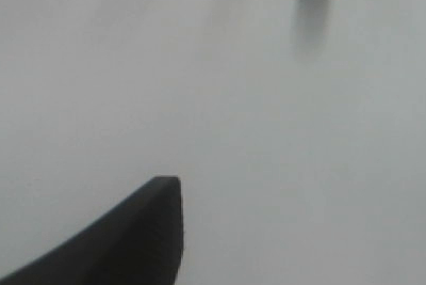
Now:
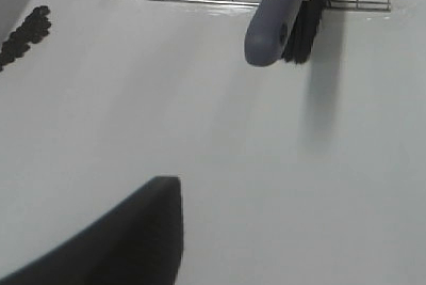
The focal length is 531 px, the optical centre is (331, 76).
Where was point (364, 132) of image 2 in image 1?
[356, 39]
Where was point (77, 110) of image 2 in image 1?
[60, 12]
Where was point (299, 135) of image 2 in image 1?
[290, 40]
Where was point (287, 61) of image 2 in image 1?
out of view
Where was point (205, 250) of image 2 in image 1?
[194, 144]
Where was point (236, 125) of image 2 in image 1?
[226, 29]
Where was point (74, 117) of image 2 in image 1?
[57, 19]
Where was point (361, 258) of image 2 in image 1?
[351, 154]
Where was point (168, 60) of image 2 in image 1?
out of view
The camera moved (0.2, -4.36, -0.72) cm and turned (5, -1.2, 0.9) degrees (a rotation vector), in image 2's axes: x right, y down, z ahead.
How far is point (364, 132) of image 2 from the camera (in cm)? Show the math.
Match in image 1: (356, 39)
Lens distortion: small
With the camera's turn undone = (356, 39) rotated by (-5, 1.2, -0.9) degrees = (367, 85)
Parallax in y = 85 - 132 = -47 px
Pixels from centre = 85 - 76 = 9 px
Depth = (focal length * move down - pixels from centre * move ahead) / parallax = (531 * (-4.36) - 9 * (-0.72)) / (-47) = (-2315.16 - (-6.48)) / (-47) = -2308.68 / (-47) = 49.1 cm
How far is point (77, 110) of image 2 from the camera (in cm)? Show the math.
Match in image 1: (60, 12)
Lens distortion: small
With the camera's turn undone = (60, 12) rotated by (-5, 1.2, -0.9) degrees = (75, 63)
Parallax in y = 63 - 110 = -47 px
Pixels from centre = 63 - 76 = -13 px
Depth = (focal length * move down - pixels from centre * move ahead) / parallax = (531 * (-4.36) - (-13) * (-0.72)) / (-47) = (-2315.16 - 9.36) / (-47) = -2324.52 / (-47) = 49.5 cm
